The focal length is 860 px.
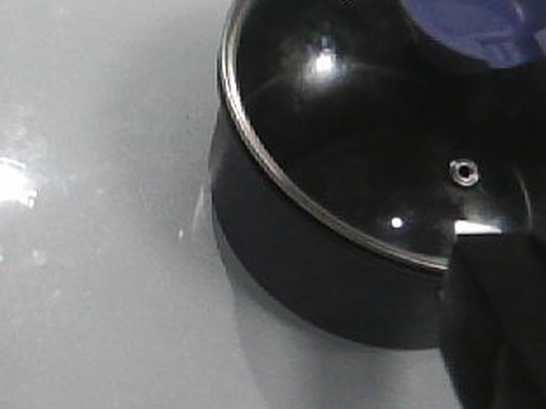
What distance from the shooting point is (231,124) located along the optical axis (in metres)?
0.320

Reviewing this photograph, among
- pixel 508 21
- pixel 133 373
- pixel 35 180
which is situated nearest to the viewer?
pixel 508 21

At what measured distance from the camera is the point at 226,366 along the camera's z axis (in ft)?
1.207

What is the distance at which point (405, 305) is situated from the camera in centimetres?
33.2

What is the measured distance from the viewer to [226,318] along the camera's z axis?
37.7 cm

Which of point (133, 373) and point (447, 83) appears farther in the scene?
point (133, 373)

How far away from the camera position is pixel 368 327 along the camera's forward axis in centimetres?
36.3

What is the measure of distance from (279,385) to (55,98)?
17.2 centimetres

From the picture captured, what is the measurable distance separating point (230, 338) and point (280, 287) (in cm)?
3.1

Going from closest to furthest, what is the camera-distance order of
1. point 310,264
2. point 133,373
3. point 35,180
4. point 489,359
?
point 489,359 < point 310,264 < point 133,373 < point 35,180

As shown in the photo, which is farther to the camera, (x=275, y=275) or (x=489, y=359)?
(x=275, y=275)

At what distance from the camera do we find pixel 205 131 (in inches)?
16.65

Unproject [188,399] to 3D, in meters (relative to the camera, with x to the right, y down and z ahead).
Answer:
(-0.035, 0.077, 0.358)

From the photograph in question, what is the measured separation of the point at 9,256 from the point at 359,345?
0.508 feet

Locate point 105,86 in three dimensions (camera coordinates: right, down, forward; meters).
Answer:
(-0.084, -0.059, 0.424)

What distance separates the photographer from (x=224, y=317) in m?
0.377

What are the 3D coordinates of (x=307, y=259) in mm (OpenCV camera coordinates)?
(13, 20, 332)

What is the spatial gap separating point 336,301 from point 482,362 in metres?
0.239

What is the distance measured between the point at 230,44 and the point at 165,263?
0.105 metres

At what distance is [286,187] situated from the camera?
308 millimetres

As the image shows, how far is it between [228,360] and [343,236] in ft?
0.308

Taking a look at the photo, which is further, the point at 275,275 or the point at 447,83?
the point at 275,275

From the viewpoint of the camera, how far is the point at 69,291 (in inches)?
14.55
